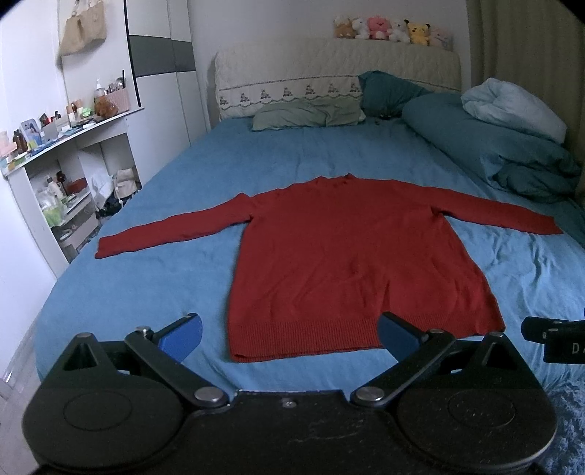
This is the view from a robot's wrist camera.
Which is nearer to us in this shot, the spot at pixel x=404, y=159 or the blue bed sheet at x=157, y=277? the blue bed sheet at x=157, y=277
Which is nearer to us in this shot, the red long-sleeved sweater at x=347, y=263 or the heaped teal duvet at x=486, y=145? the red long-sleeved sweater
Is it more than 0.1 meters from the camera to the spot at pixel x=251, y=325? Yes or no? yes
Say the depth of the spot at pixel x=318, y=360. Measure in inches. 10.6 inches
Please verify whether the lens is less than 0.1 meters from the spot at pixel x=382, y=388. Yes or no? yes
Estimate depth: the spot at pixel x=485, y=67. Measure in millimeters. 1009 millimeters
